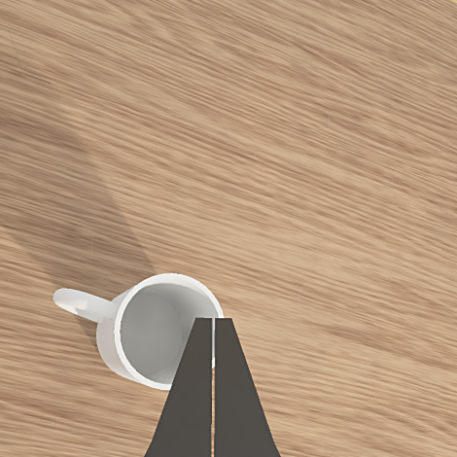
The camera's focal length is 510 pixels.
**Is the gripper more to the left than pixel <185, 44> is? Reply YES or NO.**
NO.

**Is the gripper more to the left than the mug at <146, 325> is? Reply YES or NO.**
NO.

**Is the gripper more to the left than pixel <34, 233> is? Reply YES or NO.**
NO.

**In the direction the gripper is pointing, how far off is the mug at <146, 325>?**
I'd say 21 cm.

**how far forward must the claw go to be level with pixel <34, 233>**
22 cm forward.

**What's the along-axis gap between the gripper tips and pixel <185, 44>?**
33 cm in the pointing direction.

